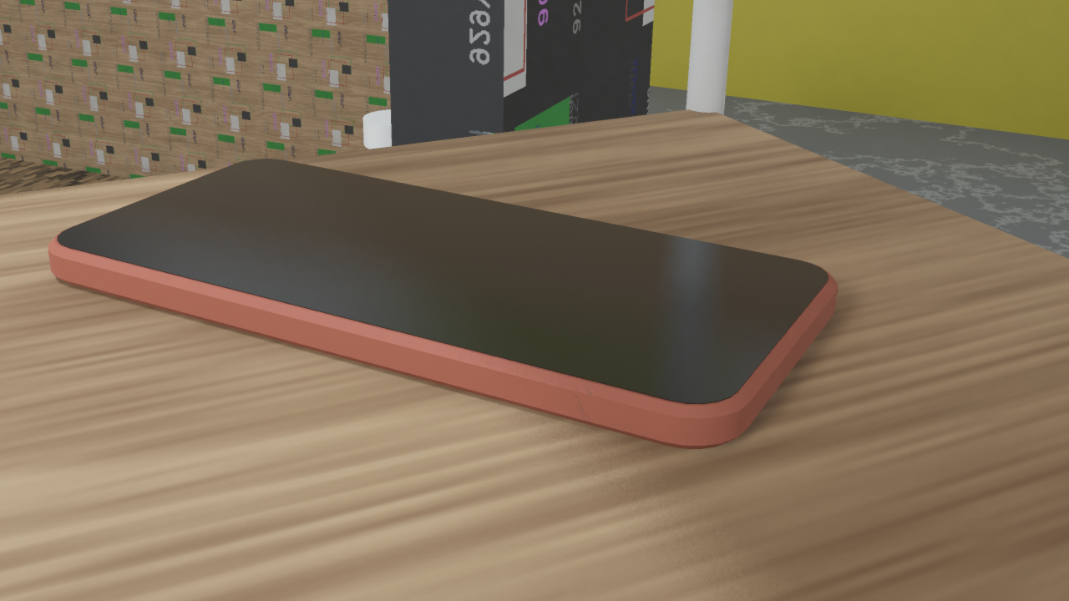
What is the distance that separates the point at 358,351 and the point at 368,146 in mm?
382

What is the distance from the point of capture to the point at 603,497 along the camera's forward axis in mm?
188

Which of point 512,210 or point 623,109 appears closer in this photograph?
point 512,210

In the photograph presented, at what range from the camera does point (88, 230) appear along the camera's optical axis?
0.866 feet

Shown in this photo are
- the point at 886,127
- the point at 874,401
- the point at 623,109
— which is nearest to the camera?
the point at 874,401

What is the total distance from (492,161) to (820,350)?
0.438ft

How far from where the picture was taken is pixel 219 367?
0.225m

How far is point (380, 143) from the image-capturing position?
0.590m

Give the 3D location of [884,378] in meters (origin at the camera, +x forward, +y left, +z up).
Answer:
(0.226, -0.064, -0.014)

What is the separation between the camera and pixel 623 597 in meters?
0.166

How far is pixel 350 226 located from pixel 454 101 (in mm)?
265

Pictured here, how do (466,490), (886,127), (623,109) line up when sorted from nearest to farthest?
1. (466,490)
2. (623,109)
3. (886,127)

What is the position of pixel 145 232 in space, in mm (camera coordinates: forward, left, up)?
(264, 83, 14)

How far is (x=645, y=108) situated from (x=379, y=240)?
1.461ft

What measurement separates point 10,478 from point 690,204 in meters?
0.178

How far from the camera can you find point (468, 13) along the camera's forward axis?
1.665 feet

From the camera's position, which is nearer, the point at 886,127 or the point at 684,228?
the point at 684,228

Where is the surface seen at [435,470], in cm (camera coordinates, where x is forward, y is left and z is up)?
(19.4, 1.5, -2.7)

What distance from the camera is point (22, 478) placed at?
0.189 metres

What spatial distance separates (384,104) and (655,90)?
2258 mm

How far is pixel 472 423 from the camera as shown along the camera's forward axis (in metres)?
0.208

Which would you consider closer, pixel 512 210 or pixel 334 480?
pixel 334 480

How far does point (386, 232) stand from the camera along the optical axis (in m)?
0.266
